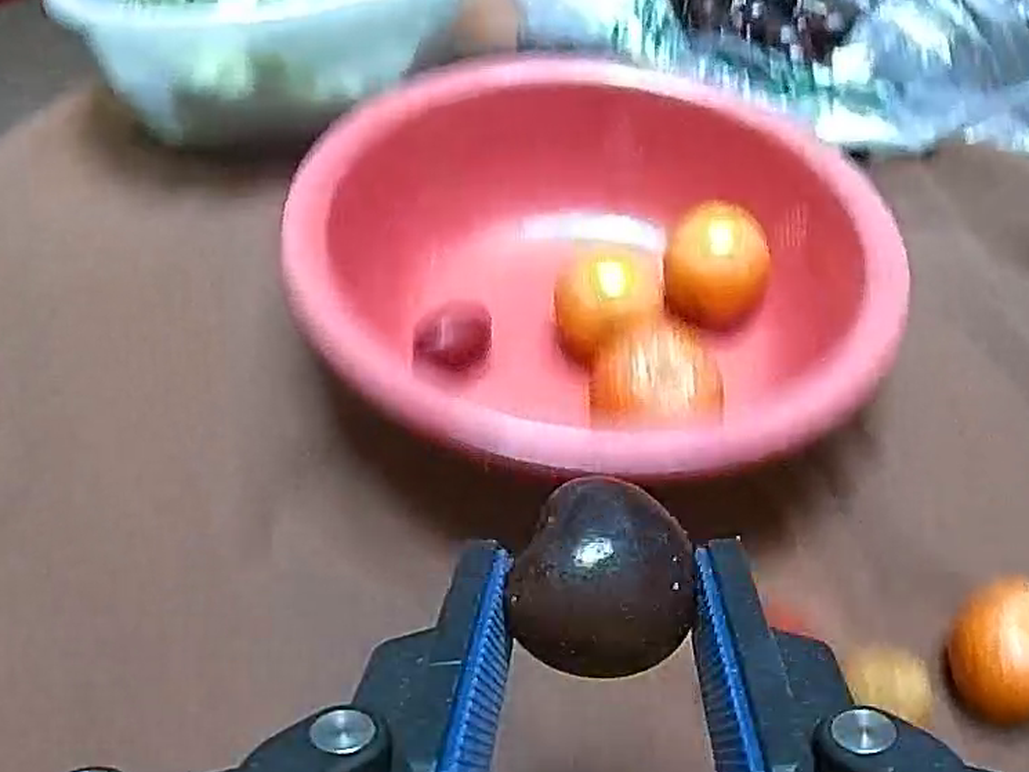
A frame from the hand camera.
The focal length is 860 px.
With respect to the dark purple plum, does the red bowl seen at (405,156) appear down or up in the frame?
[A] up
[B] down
[A] up
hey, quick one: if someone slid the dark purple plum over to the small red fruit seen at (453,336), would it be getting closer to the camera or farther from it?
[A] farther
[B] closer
[A] farther
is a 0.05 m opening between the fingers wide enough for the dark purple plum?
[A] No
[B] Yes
[B] Yes
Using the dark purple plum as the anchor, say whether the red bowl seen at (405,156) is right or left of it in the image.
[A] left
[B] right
[A] left
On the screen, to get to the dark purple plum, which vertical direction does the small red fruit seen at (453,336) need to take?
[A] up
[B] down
[B] down
